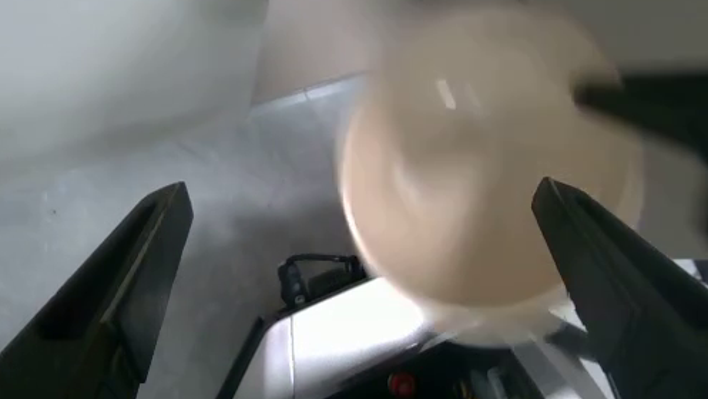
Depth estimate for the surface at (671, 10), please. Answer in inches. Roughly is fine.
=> 18 in
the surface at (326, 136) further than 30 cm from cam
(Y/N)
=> Y
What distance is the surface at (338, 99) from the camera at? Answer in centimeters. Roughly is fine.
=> 75 cm
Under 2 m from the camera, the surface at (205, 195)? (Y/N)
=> Y
